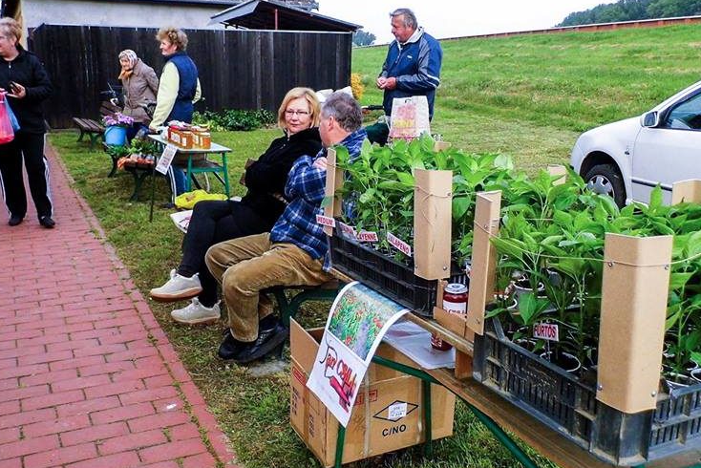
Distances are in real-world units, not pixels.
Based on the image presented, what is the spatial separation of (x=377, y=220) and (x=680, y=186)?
1.08 m

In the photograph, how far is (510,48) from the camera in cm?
3486

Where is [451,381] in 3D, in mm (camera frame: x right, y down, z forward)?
(332, 487, 2215)

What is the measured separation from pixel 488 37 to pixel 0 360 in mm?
42335

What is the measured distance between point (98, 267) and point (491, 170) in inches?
167

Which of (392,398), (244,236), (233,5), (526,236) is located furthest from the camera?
(233,5)

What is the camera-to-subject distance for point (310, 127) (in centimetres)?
411

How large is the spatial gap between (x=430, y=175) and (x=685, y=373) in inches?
35.5

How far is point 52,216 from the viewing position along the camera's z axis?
23.4 feet

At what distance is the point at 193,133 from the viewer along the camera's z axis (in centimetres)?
674

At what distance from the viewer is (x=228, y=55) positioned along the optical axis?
1577cm

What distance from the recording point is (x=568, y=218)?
1866mm

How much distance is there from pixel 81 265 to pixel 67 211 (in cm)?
217

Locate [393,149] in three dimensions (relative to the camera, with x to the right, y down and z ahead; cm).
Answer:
(18, -35, 276)

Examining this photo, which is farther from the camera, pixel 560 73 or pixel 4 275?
pixel 560 73

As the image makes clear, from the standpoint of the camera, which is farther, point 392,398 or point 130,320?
point 130,320

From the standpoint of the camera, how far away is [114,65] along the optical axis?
14.8 meters

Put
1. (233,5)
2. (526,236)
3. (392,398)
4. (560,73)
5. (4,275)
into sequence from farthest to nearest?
(560,73), (233,5), (4,275), (392,398), (526,236)

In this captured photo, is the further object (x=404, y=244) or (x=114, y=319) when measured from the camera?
(x=114, y=319)

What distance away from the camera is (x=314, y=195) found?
11.7ft

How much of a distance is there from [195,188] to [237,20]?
35.0 feet

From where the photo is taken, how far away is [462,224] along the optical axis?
229cm

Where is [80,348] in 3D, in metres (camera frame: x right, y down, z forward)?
(-1.68, 0.71, 4.15)
